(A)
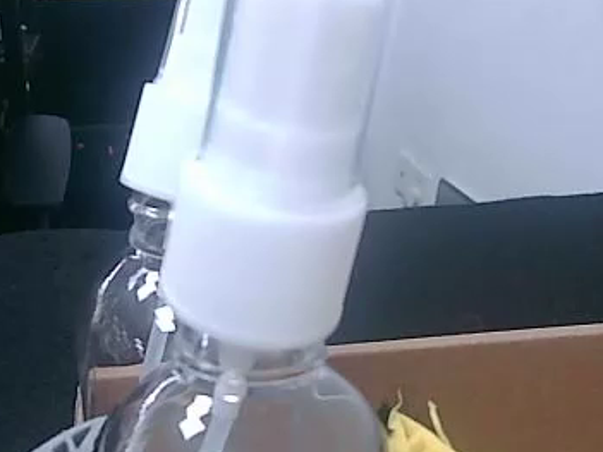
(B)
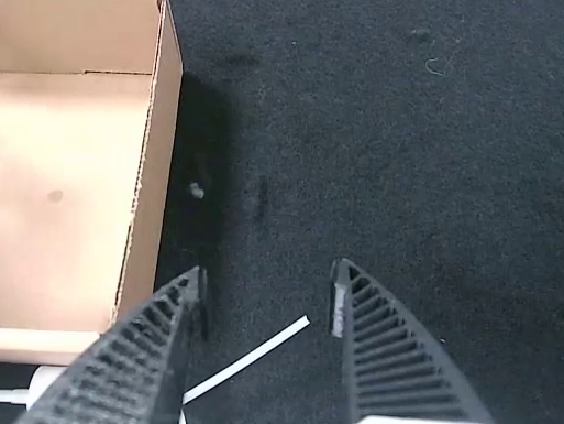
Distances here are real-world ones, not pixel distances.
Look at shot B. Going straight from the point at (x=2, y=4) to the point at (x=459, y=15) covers 8.5 inches.
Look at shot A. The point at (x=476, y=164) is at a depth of 49.5 inches.
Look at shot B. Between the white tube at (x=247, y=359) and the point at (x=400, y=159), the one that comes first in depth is the white tube at (x=247, y=359).
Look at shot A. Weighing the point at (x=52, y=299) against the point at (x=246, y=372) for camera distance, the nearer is the point at (x=246, y=372).
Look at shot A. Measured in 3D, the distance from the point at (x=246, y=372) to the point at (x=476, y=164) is 46.9 inches.
